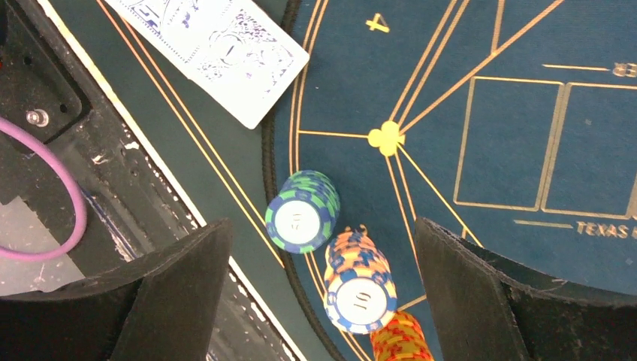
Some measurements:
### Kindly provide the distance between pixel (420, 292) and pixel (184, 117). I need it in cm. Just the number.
22.6

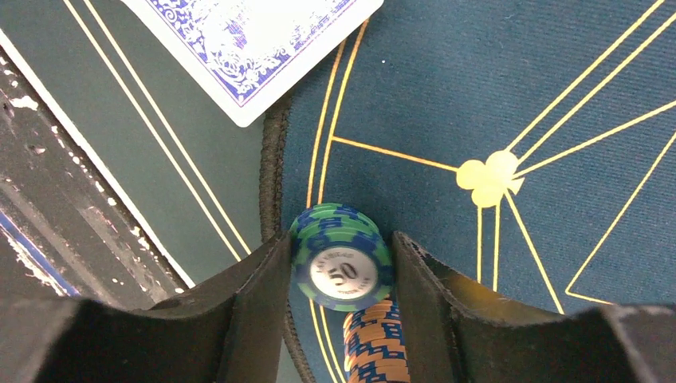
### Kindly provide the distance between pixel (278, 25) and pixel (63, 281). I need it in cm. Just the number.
18.6

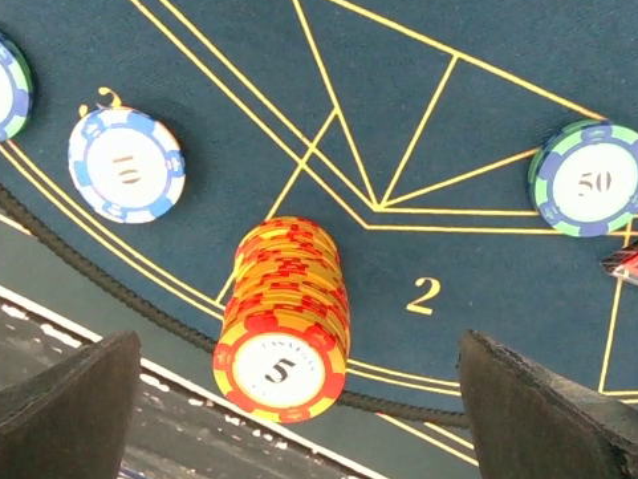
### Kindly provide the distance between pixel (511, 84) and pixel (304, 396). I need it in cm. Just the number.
12.4

